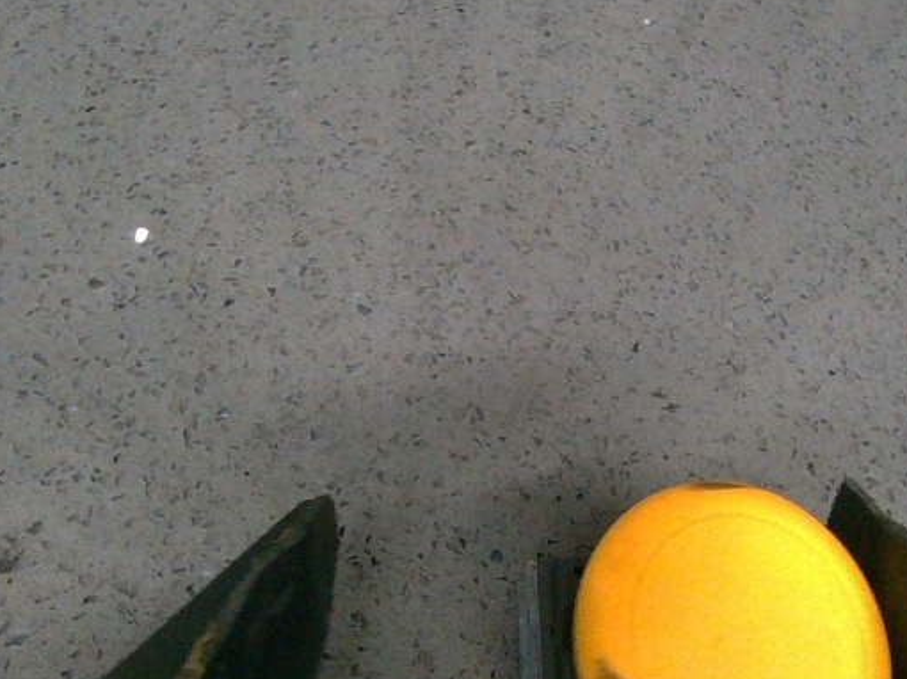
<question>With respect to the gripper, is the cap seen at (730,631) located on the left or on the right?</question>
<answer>Right.</answer>
